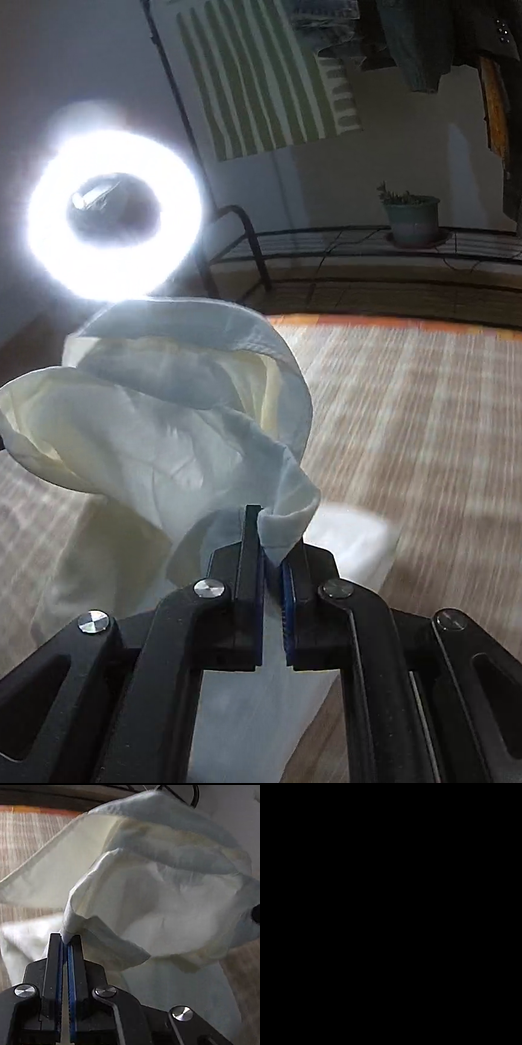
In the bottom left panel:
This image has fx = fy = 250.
- point (x=234, y=827) distance to camera: 1340 mm
- closest between point (x=15, y=916) and point (x=115, y=1028): point (x=115, y=1028)
- depth to point (x=37, y=1014): 72 mm
- camera-nearest of point (x=43, y=797) and point (x=208, y=808): point (x=43, y=797)
